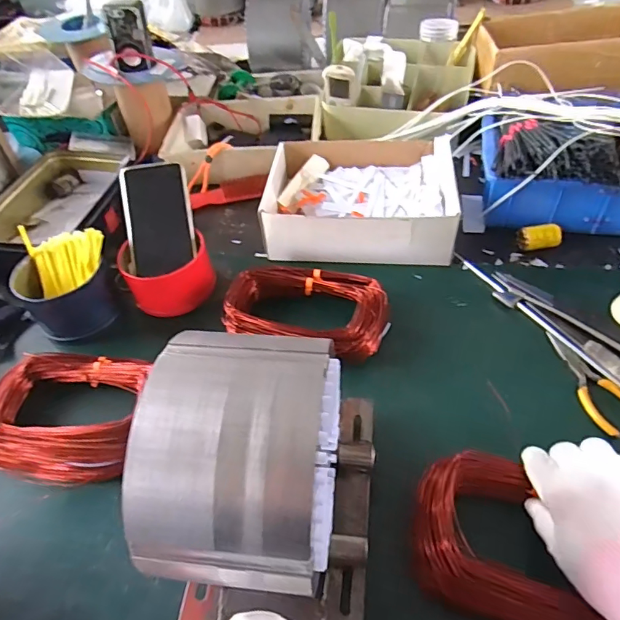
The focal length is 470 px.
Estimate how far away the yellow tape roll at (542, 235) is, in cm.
60.1
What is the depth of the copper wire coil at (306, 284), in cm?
53.6
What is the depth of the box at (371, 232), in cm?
64.3
